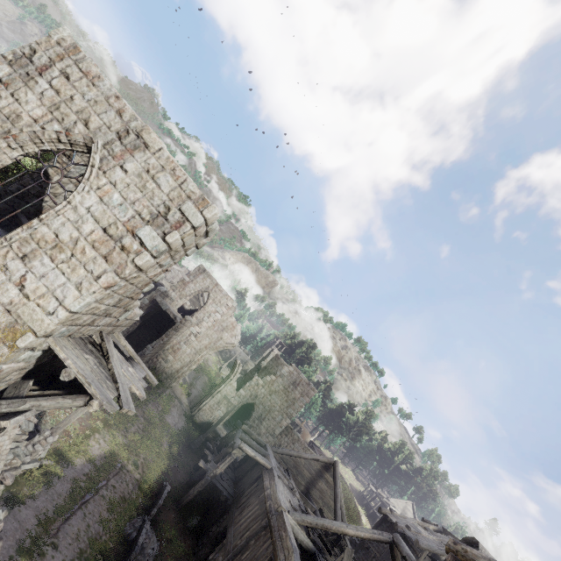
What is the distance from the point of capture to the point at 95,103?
7027 mm

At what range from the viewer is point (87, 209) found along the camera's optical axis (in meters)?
6.59

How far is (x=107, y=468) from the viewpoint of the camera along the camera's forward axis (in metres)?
14.4

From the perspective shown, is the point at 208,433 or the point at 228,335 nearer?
the point at 208,433

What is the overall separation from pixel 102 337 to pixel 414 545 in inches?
1101

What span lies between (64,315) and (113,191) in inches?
121

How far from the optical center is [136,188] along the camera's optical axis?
273 inches

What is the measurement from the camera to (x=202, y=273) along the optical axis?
30.9 meters

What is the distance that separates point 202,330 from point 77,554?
65.3 feet

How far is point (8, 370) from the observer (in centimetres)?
631

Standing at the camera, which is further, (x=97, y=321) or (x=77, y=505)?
(x=77, y=505)

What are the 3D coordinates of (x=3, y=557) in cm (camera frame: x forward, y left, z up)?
(839, 830, -830)

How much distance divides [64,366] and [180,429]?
1716 cm

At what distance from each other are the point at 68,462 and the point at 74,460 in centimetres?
21

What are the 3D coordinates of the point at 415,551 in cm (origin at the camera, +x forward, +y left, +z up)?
(2144, -1035, -2073)

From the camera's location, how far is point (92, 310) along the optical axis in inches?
279

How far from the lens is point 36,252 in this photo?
20.3 ft

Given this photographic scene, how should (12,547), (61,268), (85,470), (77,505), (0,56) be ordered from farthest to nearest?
1. (85,470)
2. (77,505)
3. (12,547)
4. (0,56)
5. (61,268)

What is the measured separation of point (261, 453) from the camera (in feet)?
65.2

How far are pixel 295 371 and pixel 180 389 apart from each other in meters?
12.6

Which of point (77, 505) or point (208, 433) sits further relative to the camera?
point (208, 433)

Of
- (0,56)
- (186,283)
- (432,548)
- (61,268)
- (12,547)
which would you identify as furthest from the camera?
(186,283)

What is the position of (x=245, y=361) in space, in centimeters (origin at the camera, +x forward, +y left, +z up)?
(6306, 778, -1823)
